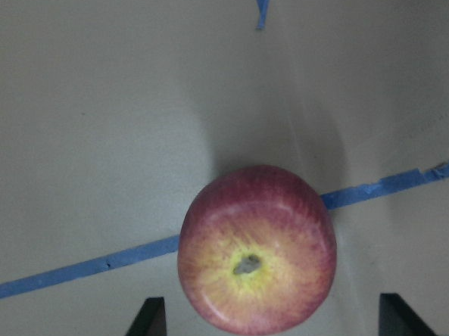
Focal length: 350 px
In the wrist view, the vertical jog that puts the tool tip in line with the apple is 2.6 centimetres up.
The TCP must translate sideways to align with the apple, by 0.7 centimetres left.
